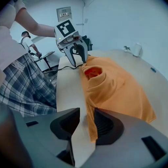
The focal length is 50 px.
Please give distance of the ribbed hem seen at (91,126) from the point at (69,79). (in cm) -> 20.8 cm.
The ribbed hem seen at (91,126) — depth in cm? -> 11.1 cm.
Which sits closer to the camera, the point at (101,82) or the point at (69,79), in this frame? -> The point at (101,82).
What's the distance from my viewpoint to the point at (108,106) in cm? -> 12.4 cm.
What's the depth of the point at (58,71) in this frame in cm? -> 30.0 cm.
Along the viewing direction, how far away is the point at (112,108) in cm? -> 11.8 cm.
